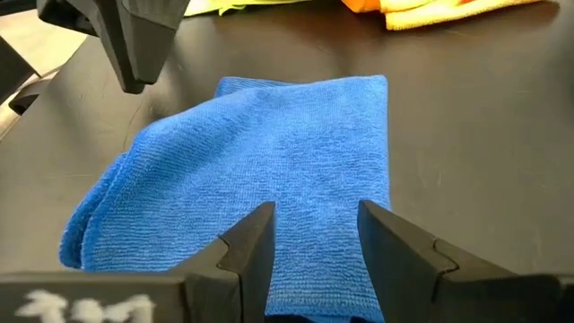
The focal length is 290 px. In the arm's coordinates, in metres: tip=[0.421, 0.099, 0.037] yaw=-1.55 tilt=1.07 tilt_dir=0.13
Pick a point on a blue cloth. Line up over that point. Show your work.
Blue cloth: pixel (313, 179)
Going straight down, the gripper lands at: (325, 247)
Error right in the image: about -0.003 m
Error up in the image: about 0.038 m
Image right, in the arm's axes = (cos(yaw), sin(yaw)) = (cos(-1.55), sin(-1.55)) = (0.021, -1.000)
Image up, in the arm's axes = (-sin(yaw), cos(yaw)) = (1.000, 0.021)
Move = error right * image right + error up * image up = -0.003 * (0.021, -1.000) + 0.038 * (1.000, 0.021) = (0.038, 0.004) m
Target = tip + move = (0.421, 0.099) + (0.038, 0.004) = (0.459, 0.103) m
Distance to move = sqrt(0.038^2 + 0.004^2) = 0.038 m
Lined up already (within 0.02 m)? 0.038 >= 0.02, so no
